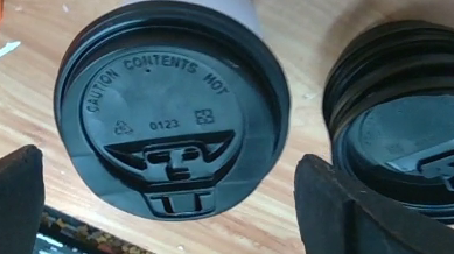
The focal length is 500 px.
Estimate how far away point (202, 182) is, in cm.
19.5
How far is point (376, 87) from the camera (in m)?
0.234
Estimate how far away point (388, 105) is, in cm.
23.5
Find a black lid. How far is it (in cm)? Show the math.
Pixel: (169, 87)
Endpoints: (55, 110), (288, 110)
Size in the image = 288 - 55 = 233 px
Actual size ≈ 8.8 cm
Depth = focal length · actual size / size in the image = 500 · 8.8 / 233 = 18.9 cm
